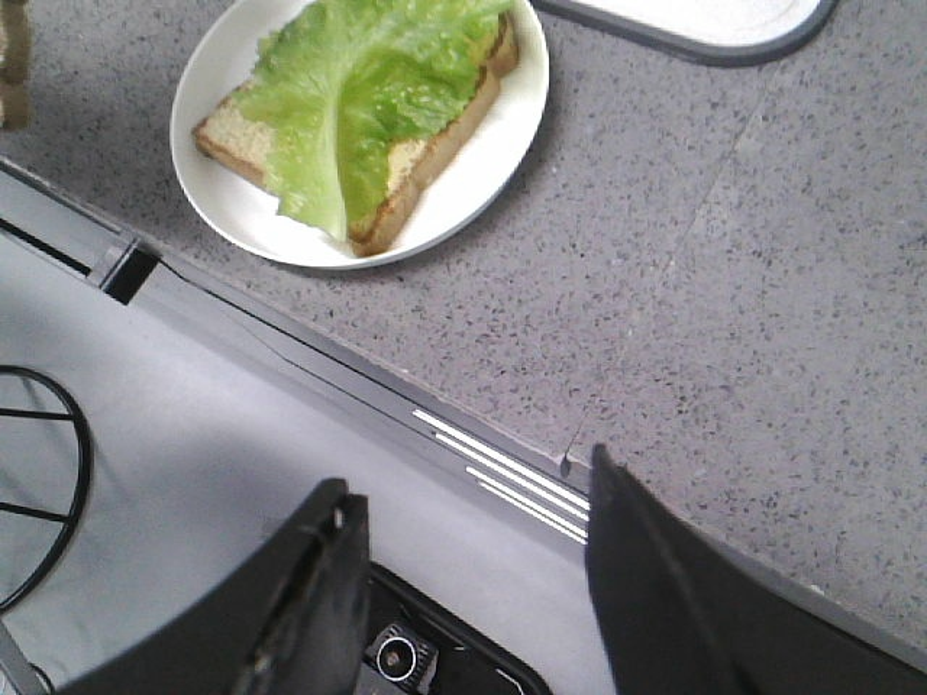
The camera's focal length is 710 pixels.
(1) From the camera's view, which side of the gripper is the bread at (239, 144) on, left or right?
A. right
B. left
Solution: B
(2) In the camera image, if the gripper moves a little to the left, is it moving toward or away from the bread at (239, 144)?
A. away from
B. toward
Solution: B
